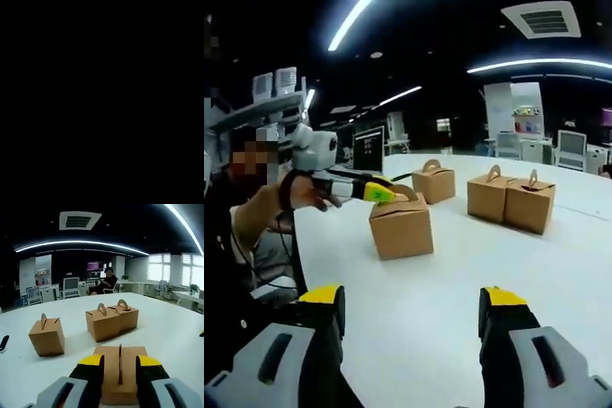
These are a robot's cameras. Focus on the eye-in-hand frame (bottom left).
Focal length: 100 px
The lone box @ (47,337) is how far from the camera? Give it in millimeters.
Around 228 mm.

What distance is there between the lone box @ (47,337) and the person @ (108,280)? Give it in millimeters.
Around 2512 mm.

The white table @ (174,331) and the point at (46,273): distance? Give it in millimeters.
Around 4161 mm.

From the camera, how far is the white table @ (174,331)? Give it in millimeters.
Around 326 mm.

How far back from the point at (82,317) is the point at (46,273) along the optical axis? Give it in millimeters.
Around 2756 mm.

